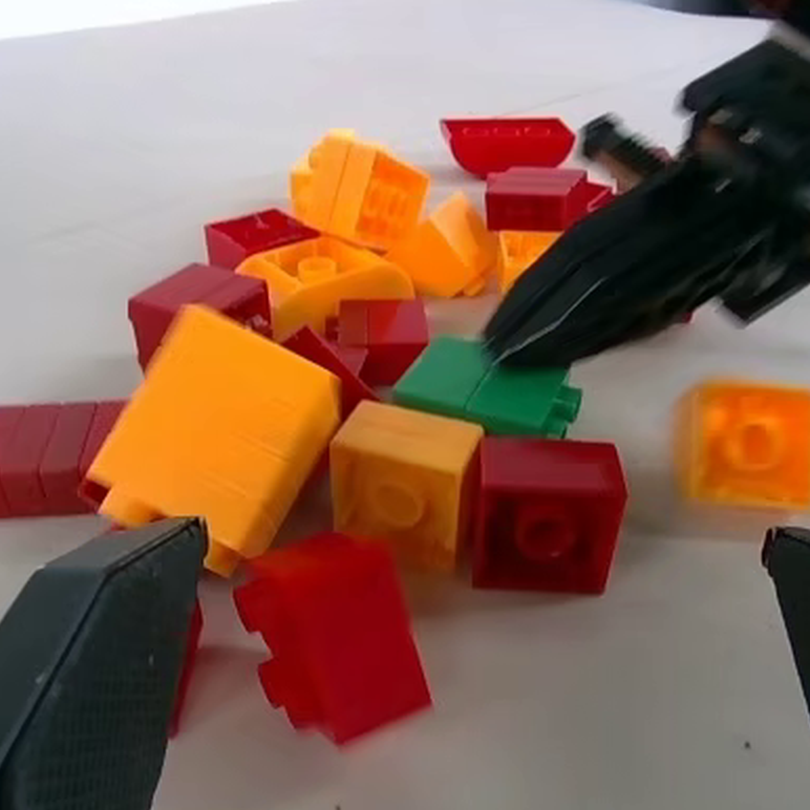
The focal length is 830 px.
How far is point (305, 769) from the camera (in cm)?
15.4
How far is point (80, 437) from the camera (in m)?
0.201
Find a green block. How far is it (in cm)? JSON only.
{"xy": [489, 389], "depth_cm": 20.2}
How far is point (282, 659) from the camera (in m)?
0.148
